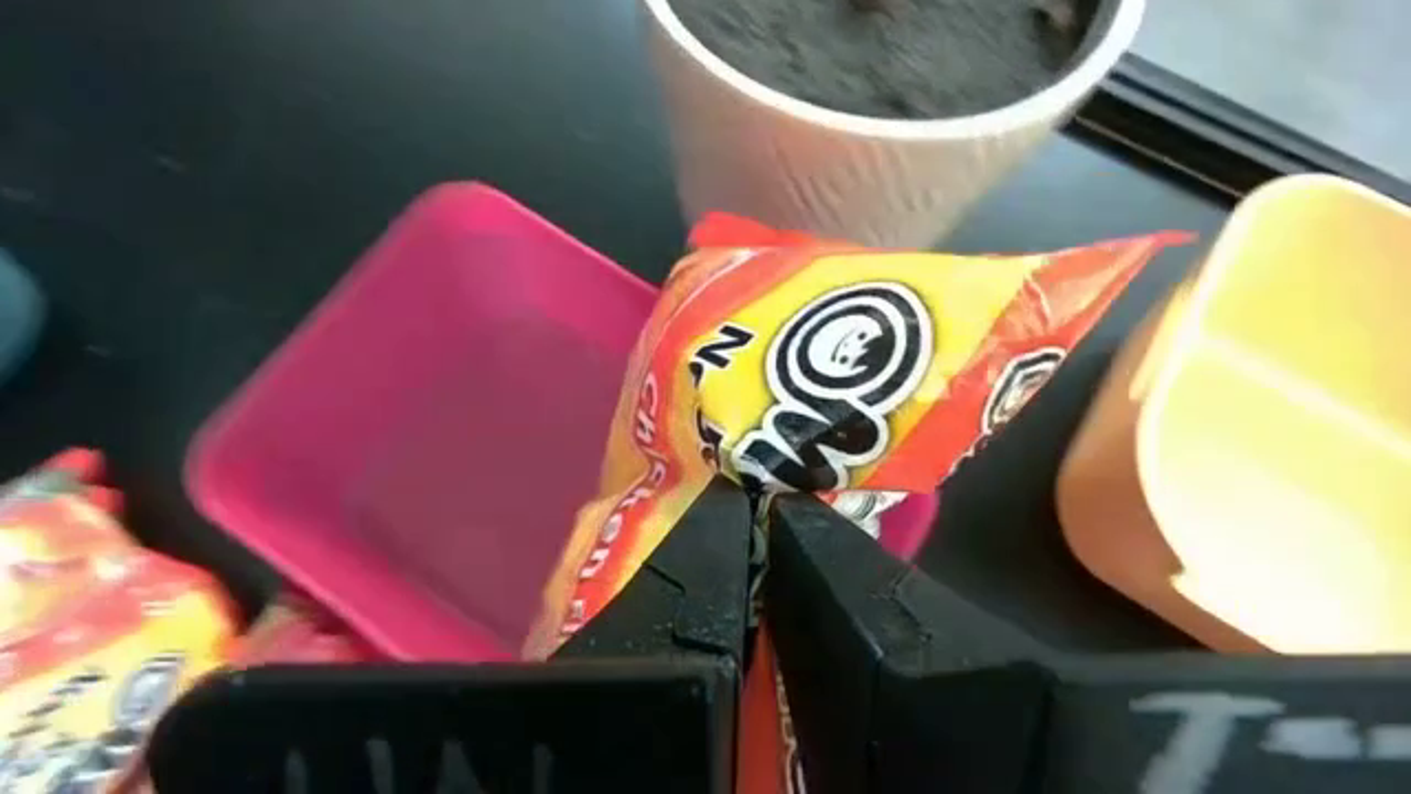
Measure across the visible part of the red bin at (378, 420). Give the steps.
Real size ≈ 13.7 cm
Edges: (317, 606), (552, 225)
Size in pixels = √((552 − 317)² + (606 − 225)²) = 448 px
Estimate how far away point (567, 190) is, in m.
0.317
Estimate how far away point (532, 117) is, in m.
0.330
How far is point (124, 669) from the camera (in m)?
0.216
